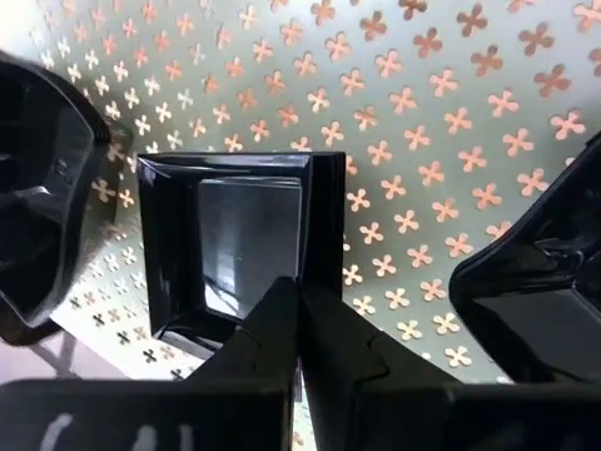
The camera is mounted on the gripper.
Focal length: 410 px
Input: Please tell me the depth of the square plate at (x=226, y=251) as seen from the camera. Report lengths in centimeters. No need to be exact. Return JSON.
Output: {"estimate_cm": 12}
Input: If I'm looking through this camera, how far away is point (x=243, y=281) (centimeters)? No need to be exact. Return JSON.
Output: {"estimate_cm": 12}
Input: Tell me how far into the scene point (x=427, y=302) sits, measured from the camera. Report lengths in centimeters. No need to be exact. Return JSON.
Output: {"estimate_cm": 13}
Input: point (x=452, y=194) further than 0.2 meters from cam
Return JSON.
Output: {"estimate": false}
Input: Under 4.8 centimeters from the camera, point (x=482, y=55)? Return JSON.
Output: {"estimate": false}
